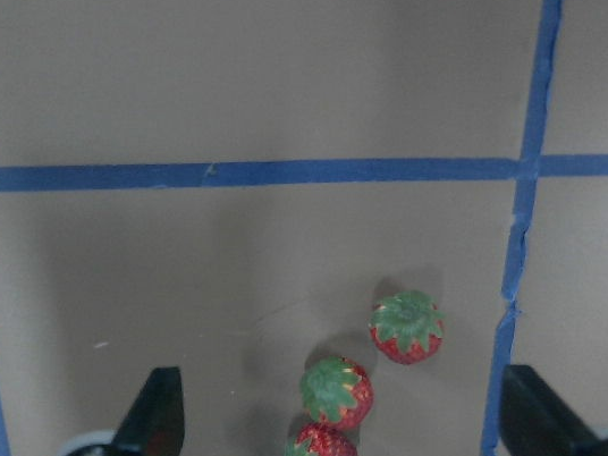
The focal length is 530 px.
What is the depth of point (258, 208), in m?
0.221
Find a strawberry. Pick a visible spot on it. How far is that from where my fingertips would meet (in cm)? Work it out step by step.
Where the fingertips would meet: at (339, 382), depth ~ 15.9 cm
Strawberry: at (407, 328), depth ~ 21.9 cm
Ahead = object depth - fingertip depth = 21.9 - 15.9 = 6.0 cm
Right of the fingertips ~ 3.2 cm
Down from the fingertips ~ -0.8 cm
Distance = sqrt(ahead**2 + right**2 + down**2) = sqrt(6.0**2 + 3.2**2 + (-0.8)**2) = 6.8 cm
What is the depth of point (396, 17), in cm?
20.7
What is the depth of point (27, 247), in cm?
21.3
